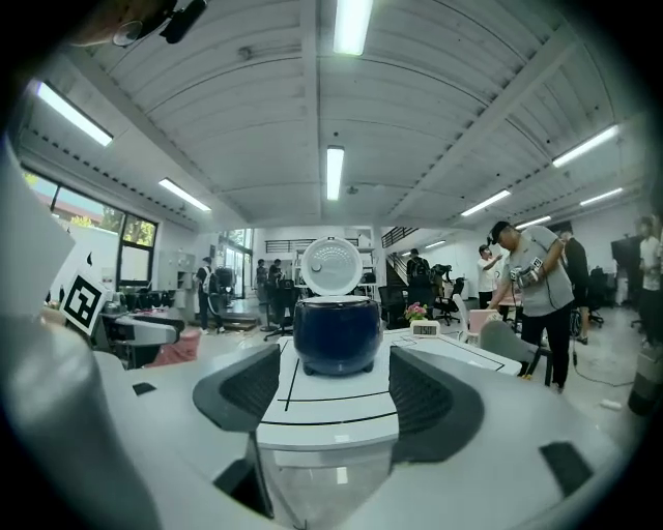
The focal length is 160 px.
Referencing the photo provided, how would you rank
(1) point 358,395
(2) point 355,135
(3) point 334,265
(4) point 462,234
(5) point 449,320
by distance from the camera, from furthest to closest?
(4) point 462,234 > (5) point 449,320 > (2) point 355,135 > (3) point 334,265 > (1) point 358,395

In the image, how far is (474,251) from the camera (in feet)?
12.071

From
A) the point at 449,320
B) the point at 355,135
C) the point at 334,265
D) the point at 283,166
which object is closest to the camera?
the point at 334,265

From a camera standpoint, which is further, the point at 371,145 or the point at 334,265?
the point at 371,145

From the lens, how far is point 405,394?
0.215 feet

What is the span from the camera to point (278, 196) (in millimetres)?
2890

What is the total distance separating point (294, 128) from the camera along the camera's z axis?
1438 millimetres

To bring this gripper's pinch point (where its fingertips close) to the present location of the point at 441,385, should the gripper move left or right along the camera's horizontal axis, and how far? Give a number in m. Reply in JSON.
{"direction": "right", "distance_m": 0.051}

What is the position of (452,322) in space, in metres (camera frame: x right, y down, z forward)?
(2.721, 1.184, 2.919)

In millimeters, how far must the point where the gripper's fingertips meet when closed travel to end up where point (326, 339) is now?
304

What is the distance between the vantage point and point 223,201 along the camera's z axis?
261.5 cm

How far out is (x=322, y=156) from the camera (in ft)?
6.380

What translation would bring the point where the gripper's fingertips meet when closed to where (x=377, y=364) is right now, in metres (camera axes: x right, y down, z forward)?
(0.154, 0.253, 0.342)

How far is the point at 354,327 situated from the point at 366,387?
16.2 centimetres

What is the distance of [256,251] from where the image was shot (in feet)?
13.729

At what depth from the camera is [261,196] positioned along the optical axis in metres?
2.849

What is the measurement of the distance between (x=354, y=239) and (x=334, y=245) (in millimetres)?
3610

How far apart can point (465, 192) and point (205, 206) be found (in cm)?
524.4

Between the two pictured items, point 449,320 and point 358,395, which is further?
point 449,320

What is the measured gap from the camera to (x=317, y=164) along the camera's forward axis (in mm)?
1957

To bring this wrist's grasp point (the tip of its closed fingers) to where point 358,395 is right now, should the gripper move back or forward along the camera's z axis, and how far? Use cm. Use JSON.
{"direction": "forward", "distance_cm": 20.2}

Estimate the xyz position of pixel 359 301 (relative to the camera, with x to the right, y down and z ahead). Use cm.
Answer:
(7.9, 8.9, 42.9)

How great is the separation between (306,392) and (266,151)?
2549mm

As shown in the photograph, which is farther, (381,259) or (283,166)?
(381,259)

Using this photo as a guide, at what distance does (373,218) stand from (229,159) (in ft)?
11.288

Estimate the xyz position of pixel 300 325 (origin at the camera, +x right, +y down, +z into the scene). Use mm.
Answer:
(-87, 156, 421)

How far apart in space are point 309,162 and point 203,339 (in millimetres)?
3586
